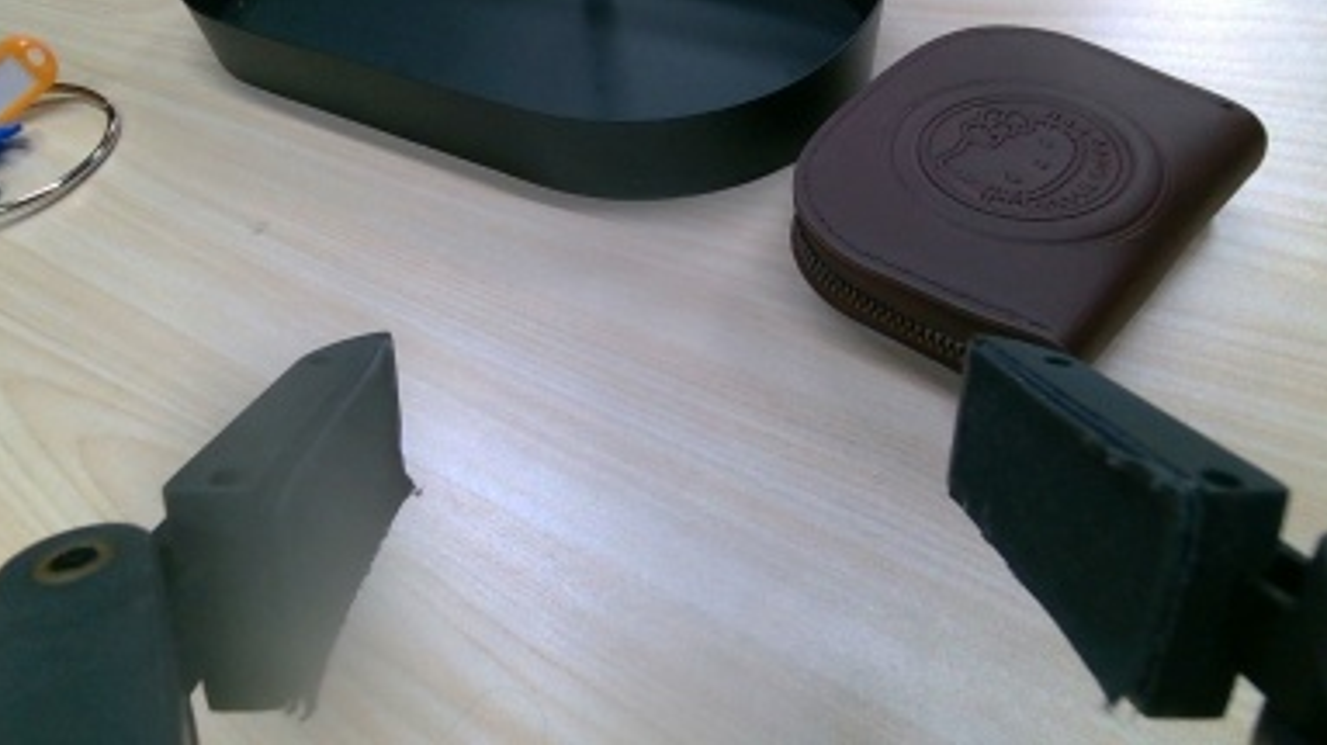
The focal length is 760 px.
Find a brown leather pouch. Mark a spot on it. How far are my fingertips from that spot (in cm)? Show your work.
Where the fingertips would meet: pixel (668, 372), depth ≈ 11.2 cm
Brown leather pouch: pixel (1016, 181), depth ≈ 18.1 cm
Forward = object depth - fingertip depth = 18.1 - 11.2 = 6.9 cm
Right of the fingertips ≈ 9.0 cm
Down from the fingertips ≈ -4.2 cm
Distance = √(forward² + right² + down²) = √(6.9² + 9.0² + (-4.2)²) = 12.1 cm
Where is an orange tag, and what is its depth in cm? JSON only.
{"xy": [12, 77], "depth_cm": 30.2}
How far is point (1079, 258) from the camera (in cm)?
16.5
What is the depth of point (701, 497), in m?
0.17
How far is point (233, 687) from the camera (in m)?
0.07
